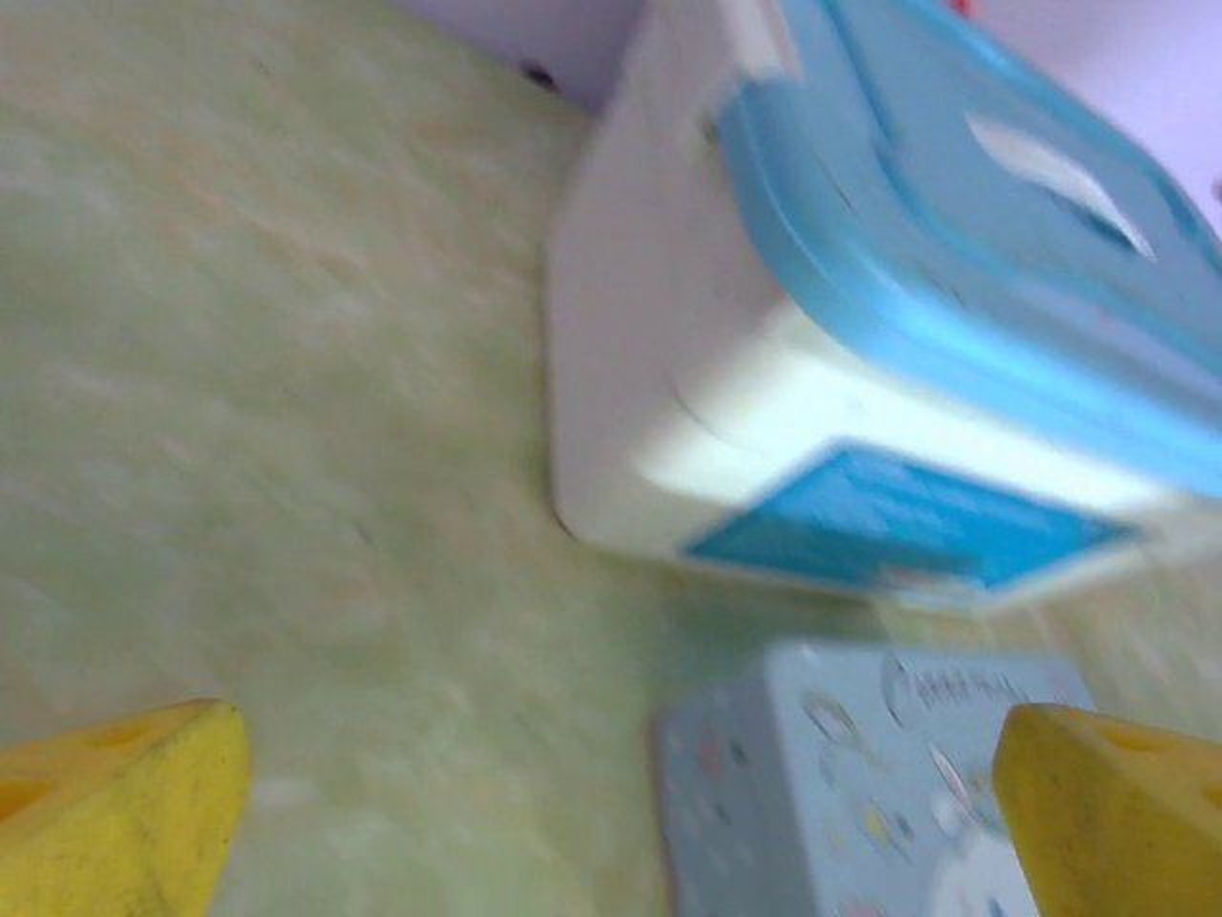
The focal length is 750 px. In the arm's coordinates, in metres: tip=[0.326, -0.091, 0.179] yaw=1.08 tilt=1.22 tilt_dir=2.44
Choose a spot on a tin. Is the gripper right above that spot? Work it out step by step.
Tin: pixel (879, 765)
Where the gripper would land: (323, 869)
Offset right in the picture ≈ 0.146 m
Offset up in the picture ≈ 0.033 m
Picture right, in the arm's axes = (cos(yaw), sin(yaw)) = (cos(1.08), sin(1.08)) = (0.471, 0.882)
Picture up, in the arm's axes = (-sin(yaw), cos(yaw)) = (-0.882, 0.471)
Move = offset right × picture right + offset up × picture up = 0.146 × (0.471, 0.882) + 0.033 × (-0.882, 0.471) = (0.040, 0.144) m
Target = tip + move = (0.326, -0.091) + (0.040, 0.144) = (0.366, 0.053) m
Length of the move = √(0.040² + 0.144²) = 0.149 m
Lined up (within 0.02 m)? 0.149 ≥ 0.02, so no
